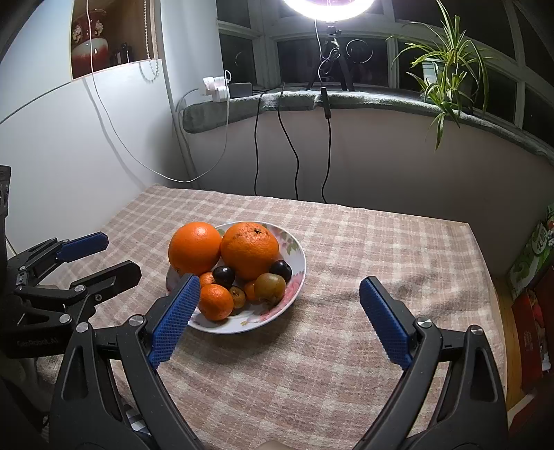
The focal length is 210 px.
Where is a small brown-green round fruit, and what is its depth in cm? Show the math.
Pixel: (270, 286)
Opposite edges: (263, 300), (276, 274)
Apparent span = sqrt((276 - 263)^2 + (300 - 274)^2) = 29 px
True span ≈ 2.9 cm
Distance = focal length * true span / apparent span = 210 * 2.9 / 29 = 21.0 cm
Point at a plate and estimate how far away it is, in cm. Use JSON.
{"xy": [252, 316], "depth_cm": 20.2}
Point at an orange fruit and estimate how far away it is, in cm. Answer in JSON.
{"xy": [193, 252], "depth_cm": 22.2}
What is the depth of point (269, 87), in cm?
108.2
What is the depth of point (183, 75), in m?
0.542
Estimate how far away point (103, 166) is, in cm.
39.5
